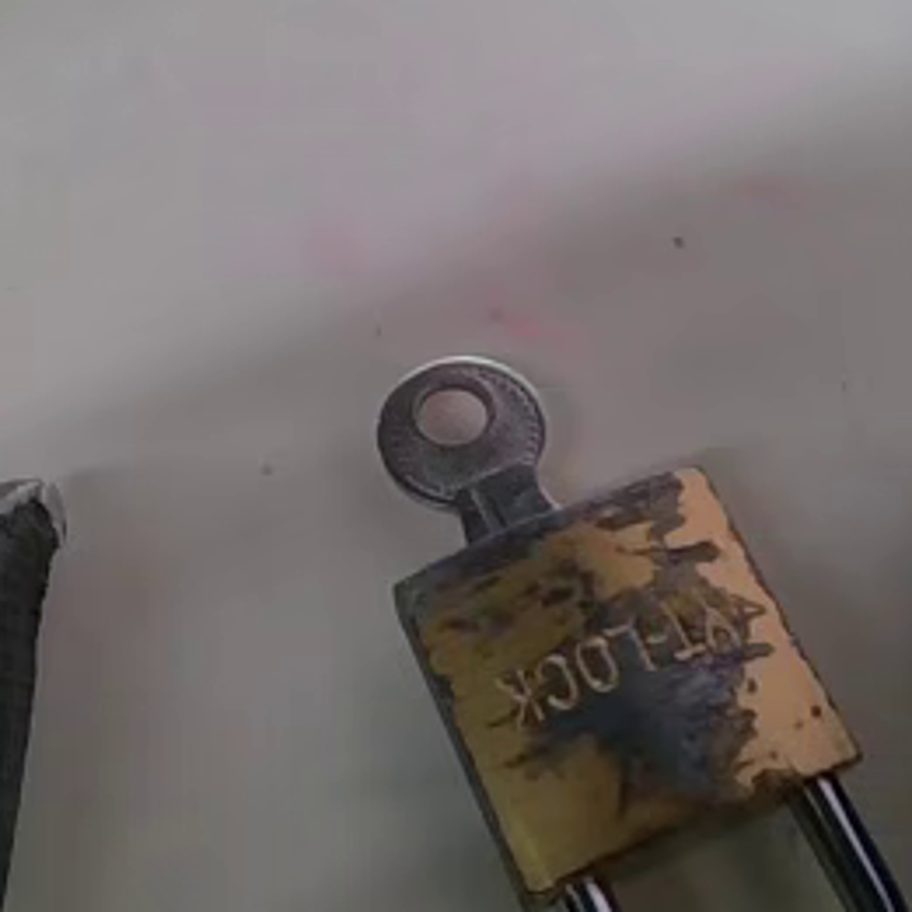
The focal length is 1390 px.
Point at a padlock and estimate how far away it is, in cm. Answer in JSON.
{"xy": [616, 672], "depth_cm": 8.7}
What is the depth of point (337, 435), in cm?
10.9
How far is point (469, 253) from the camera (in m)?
0.115
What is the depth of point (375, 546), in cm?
10.5
